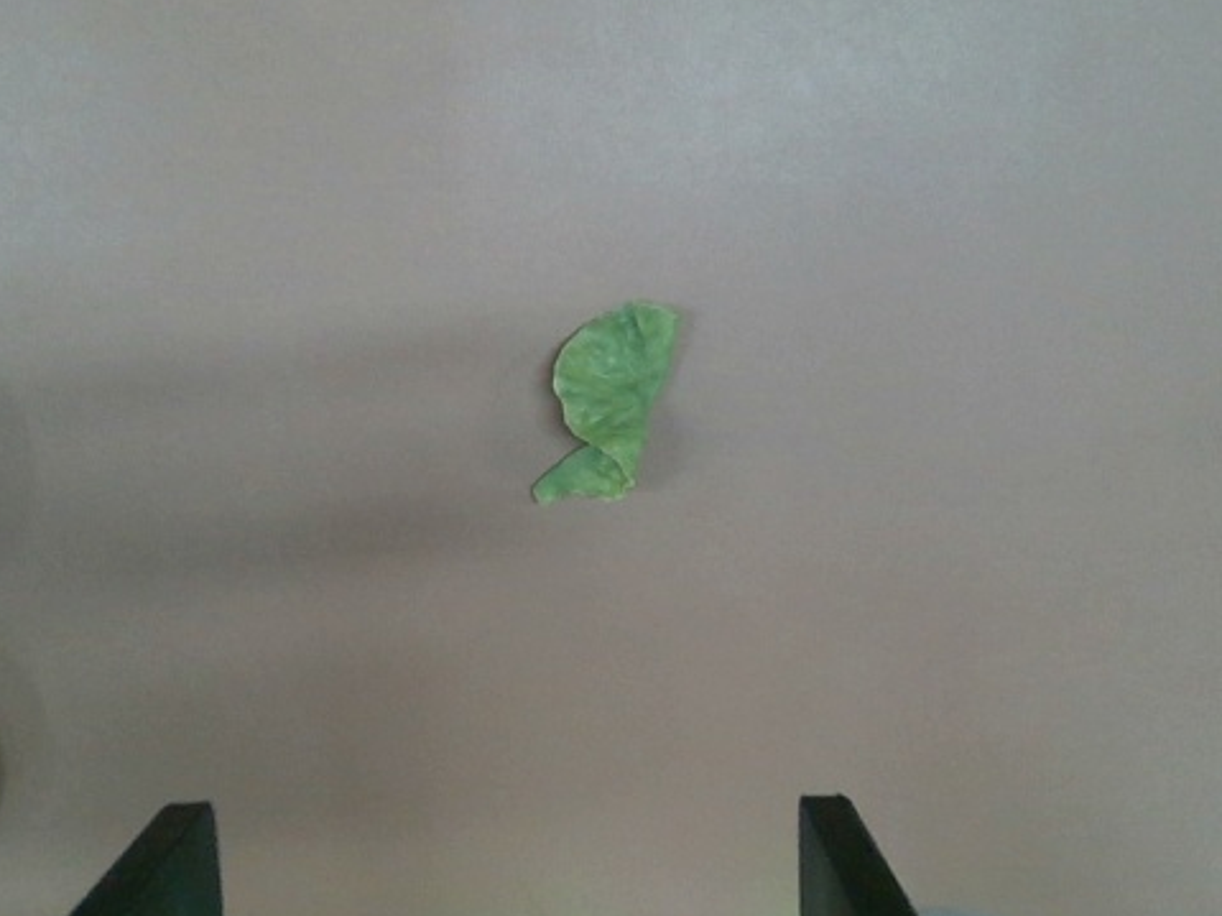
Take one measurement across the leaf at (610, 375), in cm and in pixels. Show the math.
Real size ≈ 11.8 cm
Endpoints: (586, 495), (624, 307)
Size in pixels = sqrt((624 - 586)^2 + (495 - 307)^2) = 192 px
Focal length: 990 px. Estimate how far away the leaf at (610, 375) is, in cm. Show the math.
Distance = focal length * real size / size in pixels = 990 * 11.8 / 192 = 60.8 cm
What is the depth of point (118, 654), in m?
0.66
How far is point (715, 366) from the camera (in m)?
0.61
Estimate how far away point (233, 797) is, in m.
0.69
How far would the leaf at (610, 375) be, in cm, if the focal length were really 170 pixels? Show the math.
Distance = focal length * real size / size in pixels = 170 * 11.8 / 192 = 10.4 cm
